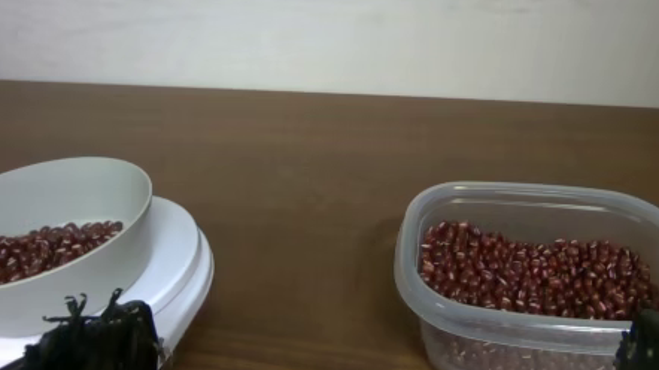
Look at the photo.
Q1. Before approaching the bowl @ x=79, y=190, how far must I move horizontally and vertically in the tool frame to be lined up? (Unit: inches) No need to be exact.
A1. Left 8 inches and down 3 inches.

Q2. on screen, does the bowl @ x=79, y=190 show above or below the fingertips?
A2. Above.

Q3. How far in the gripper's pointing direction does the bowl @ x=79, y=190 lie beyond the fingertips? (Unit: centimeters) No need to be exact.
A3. Around 21 centimeters.

